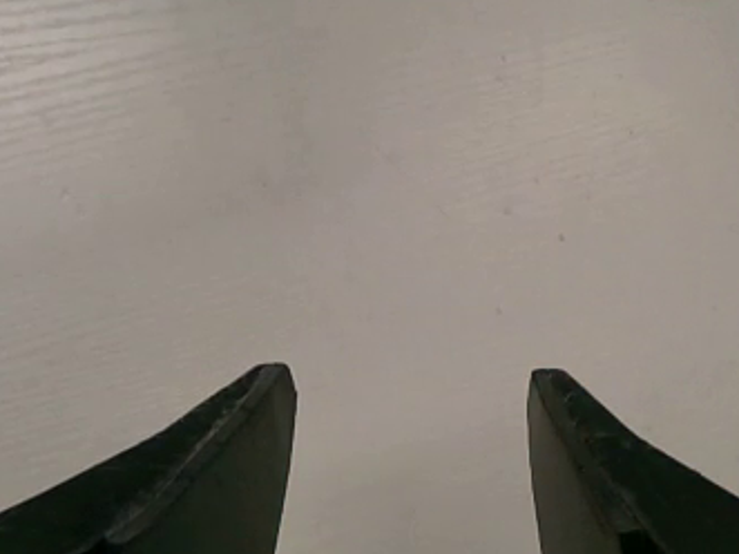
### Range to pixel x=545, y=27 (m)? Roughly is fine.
0.34 m

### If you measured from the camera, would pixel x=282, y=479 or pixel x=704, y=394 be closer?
Pixel x=282, y=479

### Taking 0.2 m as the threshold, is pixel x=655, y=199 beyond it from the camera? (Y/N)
Y

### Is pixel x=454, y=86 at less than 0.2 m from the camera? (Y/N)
N

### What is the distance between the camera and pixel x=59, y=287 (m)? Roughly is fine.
0.30 m

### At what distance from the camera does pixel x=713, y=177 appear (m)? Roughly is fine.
0.36 m

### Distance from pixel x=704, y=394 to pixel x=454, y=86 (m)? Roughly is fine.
0.17 m

